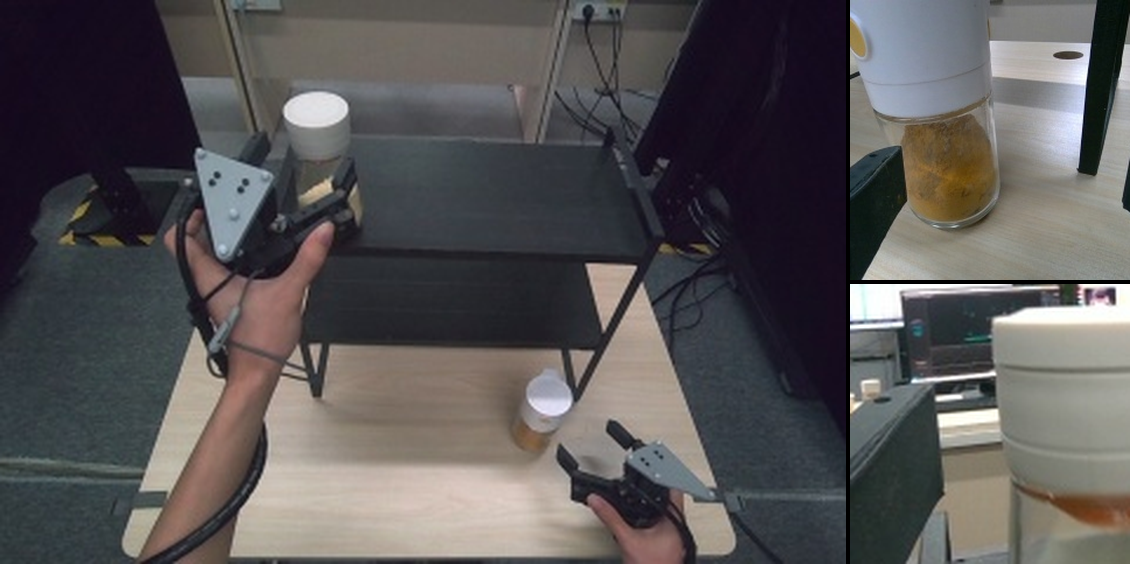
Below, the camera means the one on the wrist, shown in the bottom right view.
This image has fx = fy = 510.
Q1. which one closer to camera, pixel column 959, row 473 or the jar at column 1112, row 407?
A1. jar at column 1112, row 407

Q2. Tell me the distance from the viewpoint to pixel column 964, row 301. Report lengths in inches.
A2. 67

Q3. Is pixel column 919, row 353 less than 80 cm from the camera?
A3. no

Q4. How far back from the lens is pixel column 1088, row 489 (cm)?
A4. 9

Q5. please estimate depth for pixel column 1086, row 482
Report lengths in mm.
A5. 89

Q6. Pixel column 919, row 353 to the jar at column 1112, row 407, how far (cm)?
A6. 166

